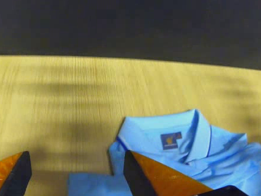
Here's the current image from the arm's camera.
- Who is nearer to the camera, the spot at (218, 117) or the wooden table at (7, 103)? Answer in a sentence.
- When the spot at (218, 117) and the wooden table at (7, 103) are compared by distance to the camera, the closer is the wooden table at (7, 103).
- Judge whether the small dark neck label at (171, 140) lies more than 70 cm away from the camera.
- No
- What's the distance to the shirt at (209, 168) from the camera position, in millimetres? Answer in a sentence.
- In camera coordinates, the shirt at (209, 168) has a depth of 282 mm.
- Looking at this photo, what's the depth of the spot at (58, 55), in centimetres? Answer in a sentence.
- The spot at (58, 55) lies at roughly 34.9 cm from the camera.
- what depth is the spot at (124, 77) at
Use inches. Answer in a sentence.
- The camera sees the spot at (124, 77) at a depth of 14.9 in.
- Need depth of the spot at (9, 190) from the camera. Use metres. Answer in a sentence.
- The camera sees the spot at (9, 190) at a depth of 0.081 m.
